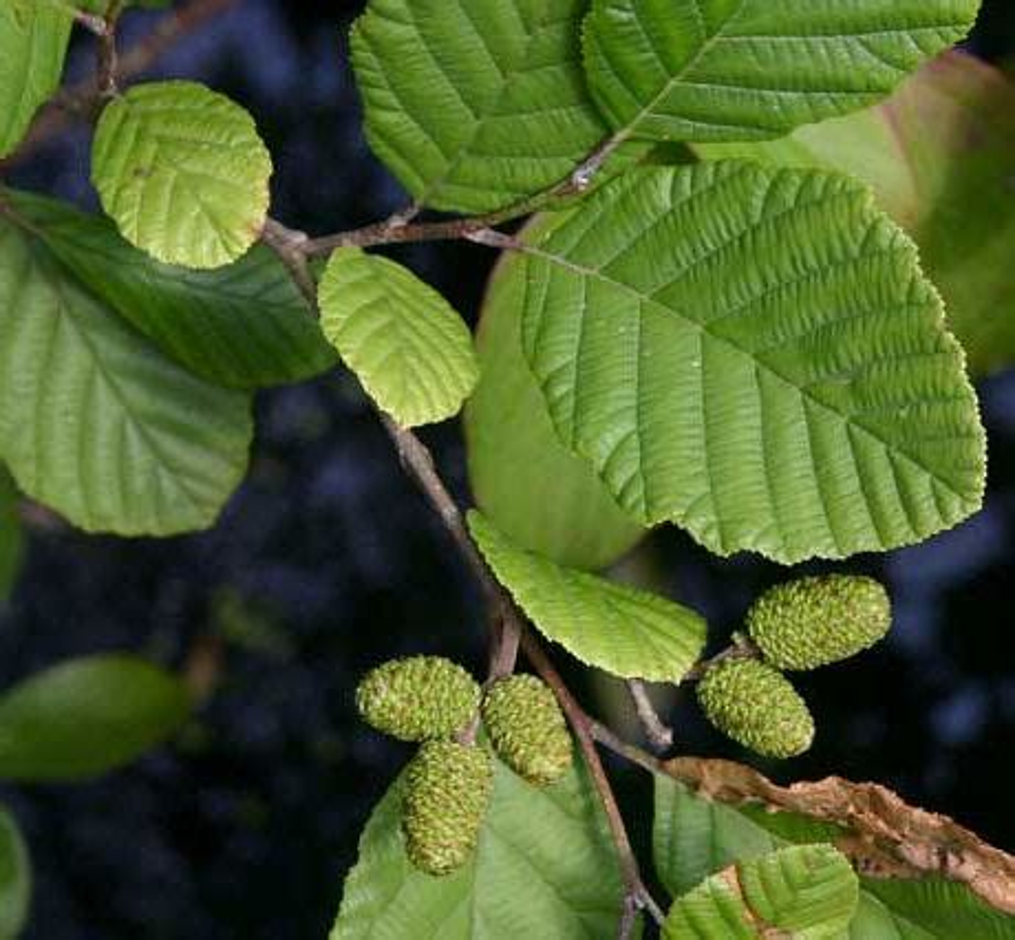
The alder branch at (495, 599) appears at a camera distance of 0.37 m.
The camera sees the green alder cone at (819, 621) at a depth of 0.37 m.
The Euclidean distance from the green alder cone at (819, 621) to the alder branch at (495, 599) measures 0.04 m.
